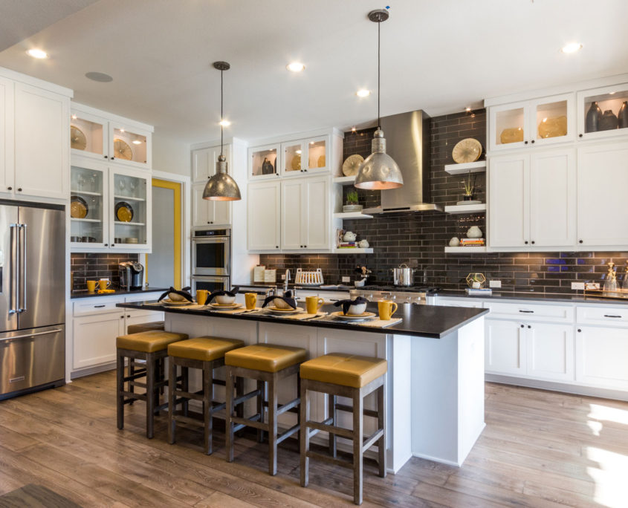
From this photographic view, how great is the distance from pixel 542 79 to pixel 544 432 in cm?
314

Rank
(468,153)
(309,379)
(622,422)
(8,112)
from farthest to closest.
(468,153), (8,112), (622,422), (309,379)

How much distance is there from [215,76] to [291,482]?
342 cm

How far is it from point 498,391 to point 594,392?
81 centimetres

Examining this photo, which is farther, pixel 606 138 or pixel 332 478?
pixel 606 138

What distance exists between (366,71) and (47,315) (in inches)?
148

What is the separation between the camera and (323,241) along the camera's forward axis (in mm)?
5547

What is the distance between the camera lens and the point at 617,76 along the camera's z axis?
3918 mm

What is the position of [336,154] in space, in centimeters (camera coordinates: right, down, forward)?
(29, -131, 557)

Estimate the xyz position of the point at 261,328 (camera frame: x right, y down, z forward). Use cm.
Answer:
(-38, 53, 302)

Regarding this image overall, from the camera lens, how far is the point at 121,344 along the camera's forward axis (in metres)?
3.12

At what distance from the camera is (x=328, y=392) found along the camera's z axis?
2.30m

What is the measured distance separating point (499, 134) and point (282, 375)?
3563 millimetres

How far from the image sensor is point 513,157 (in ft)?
14.4

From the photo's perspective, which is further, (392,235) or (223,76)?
(392,235)

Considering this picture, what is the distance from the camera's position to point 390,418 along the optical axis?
251 cm

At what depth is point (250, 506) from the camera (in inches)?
84.4

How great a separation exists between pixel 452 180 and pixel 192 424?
3.83 metres

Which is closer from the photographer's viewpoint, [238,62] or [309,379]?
[309,379]

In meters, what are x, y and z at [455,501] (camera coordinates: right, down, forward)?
(0.73, 1.27, 2.18)

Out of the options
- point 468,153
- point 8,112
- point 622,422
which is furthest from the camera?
point 468,153

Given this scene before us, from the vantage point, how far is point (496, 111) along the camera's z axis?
14.7 feet

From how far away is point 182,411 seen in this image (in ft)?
11.1
